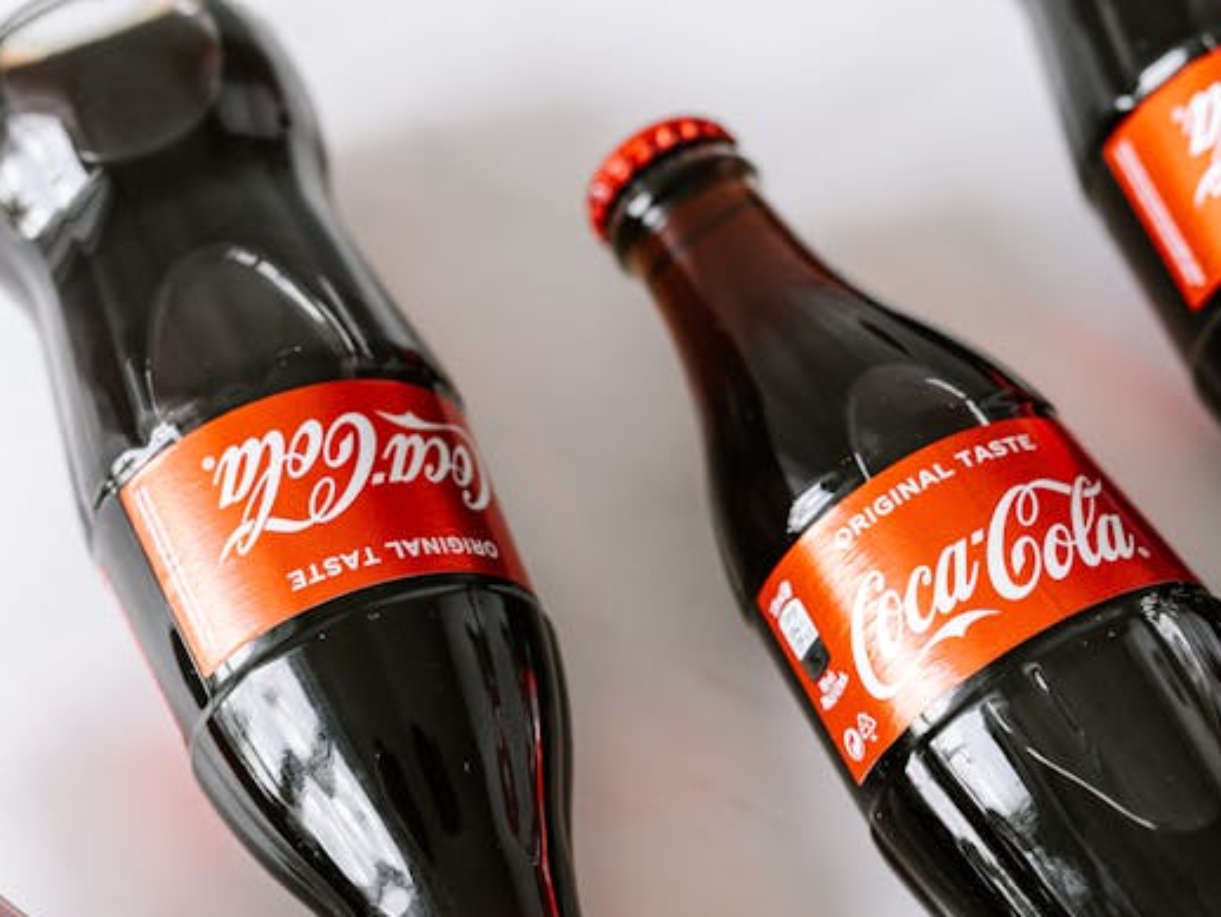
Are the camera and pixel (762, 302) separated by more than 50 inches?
no
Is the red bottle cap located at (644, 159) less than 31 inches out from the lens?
yes
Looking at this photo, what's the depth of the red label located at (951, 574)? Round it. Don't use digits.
twenty inches
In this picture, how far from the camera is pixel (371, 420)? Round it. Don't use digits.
twenty inches
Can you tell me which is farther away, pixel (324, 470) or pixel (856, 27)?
pixel (856, 27)
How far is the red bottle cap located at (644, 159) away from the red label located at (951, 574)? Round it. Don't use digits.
four inches
